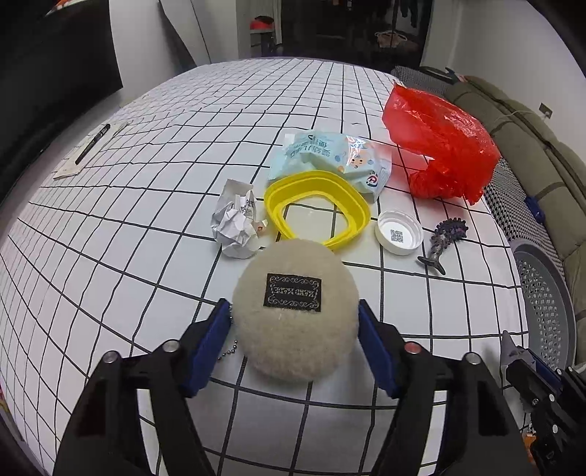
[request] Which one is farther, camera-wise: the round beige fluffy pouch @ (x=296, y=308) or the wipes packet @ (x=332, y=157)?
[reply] the wipes packet
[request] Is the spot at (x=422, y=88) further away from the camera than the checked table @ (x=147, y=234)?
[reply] yes
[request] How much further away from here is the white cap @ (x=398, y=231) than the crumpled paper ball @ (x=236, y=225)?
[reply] 3.3 cm
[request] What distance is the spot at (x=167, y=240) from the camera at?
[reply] 16.1 cm
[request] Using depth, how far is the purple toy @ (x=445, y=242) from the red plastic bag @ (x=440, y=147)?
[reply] 8.4 cm
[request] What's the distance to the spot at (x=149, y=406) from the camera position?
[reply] 9.0 cm
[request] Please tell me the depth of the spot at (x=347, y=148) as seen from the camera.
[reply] 18.5 cm
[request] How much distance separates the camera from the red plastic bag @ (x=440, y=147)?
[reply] 15.3 cm
